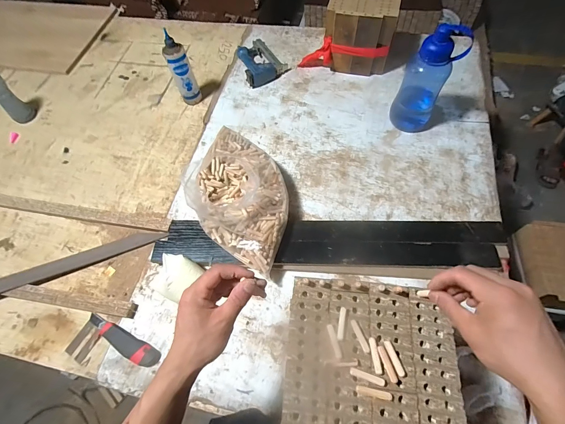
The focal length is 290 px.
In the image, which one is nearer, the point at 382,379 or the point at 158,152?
the point at 382,379

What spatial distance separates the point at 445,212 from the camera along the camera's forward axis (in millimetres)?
711

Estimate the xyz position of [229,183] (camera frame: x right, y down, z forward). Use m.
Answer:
(-0.133, -0.071, 0.722)

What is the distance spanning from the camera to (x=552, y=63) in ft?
5.946

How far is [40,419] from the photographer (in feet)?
4.103

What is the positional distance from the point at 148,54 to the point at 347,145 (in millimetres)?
806

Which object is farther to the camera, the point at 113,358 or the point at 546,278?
the point at 546,278

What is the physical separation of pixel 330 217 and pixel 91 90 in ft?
2.937

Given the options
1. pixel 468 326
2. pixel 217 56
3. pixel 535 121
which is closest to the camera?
pixel 468 326

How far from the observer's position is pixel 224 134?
78.4 centimetres

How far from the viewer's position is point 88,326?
63.6 centimetres

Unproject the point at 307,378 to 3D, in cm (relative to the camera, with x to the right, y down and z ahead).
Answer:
(3.1, 19.9, 34.8)

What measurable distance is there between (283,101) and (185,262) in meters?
0.569

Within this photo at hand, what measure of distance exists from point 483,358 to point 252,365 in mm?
427

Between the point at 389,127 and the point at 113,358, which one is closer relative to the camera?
the point at 113,358

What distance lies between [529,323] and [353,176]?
54.7cm

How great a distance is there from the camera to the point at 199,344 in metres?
0.320

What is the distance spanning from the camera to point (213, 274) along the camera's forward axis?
0.339 meters

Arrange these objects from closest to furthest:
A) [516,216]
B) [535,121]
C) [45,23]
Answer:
[45,23], [516,216], [535,121]

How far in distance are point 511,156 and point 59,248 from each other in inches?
78.31

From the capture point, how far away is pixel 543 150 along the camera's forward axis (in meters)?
1.688

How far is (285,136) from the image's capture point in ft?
2.785

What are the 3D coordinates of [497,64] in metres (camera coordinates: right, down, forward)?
(1.441, -0.988, 1.949)
